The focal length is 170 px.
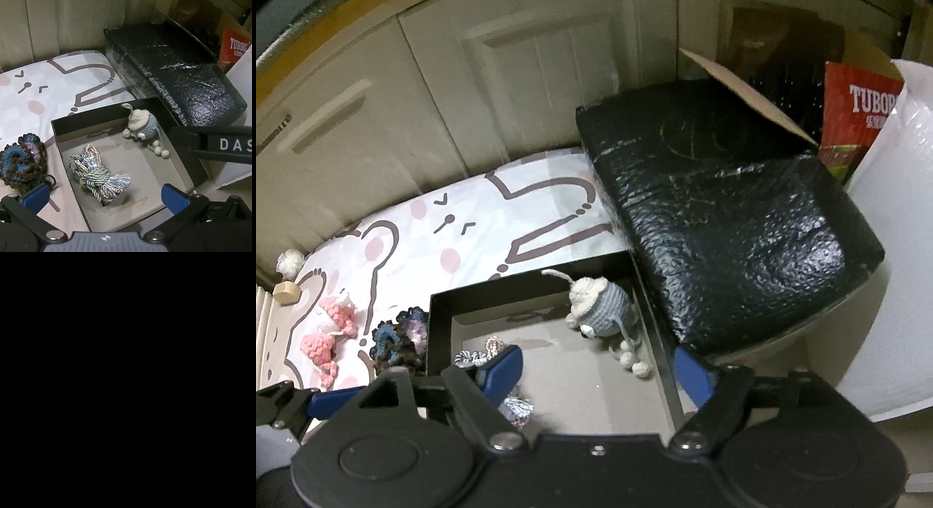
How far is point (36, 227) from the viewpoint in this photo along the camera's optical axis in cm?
5.6

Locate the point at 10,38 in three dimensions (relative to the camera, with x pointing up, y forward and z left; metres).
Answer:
(0.190, 0.260, 0.227)

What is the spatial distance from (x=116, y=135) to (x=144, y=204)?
0.122 metres

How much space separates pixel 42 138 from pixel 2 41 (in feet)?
0.758

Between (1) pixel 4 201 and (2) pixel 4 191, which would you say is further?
(2) pixel 4 191

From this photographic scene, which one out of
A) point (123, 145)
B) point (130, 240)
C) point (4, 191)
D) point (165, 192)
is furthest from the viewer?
point (123, 145)

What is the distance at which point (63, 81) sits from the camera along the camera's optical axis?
1.029 ft

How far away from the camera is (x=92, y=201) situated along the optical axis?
22.5 cm

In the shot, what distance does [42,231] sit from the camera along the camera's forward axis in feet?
0.177

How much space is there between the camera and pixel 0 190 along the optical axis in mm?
193

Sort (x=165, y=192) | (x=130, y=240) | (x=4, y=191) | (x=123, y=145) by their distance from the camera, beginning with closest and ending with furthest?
1. (x=130, y=240)
2. (x=165, y=192)
3. (x=4, y=191)
4. (x=123, y=145)

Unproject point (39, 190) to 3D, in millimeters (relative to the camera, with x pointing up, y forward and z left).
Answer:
(-44, 100, 58)

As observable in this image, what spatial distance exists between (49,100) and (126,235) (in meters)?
0.283

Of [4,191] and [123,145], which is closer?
[4,191]

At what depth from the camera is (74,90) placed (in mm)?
309

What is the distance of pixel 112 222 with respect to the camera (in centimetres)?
21.7

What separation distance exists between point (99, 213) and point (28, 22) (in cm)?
37.0

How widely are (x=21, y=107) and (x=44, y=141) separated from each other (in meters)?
0.088

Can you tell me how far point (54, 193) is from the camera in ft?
0.694

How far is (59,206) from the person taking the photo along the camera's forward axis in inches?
8.02

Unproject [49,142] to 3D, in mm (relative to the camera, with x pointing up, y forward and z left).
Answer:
(-24, 249, 119)

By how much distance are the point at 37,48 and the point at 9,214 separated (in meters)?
0.362

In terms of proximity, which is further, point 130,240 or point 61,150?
point 61,150
